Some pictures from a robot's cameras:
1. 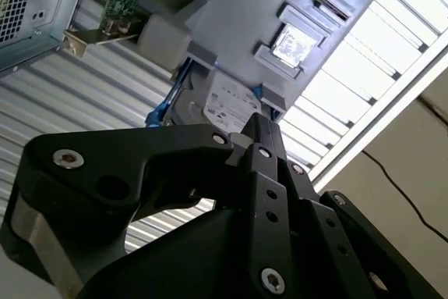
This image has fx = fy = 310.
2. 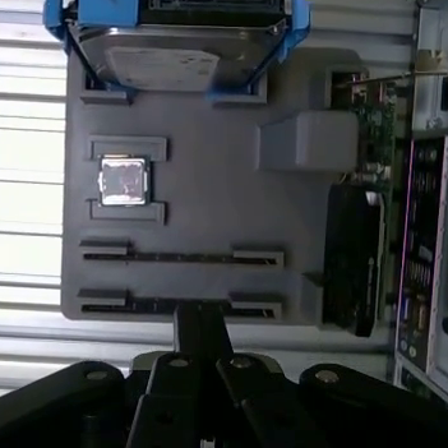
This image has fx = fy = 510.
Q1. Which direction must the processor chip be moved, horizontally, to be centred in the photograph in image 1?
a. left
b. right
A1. a

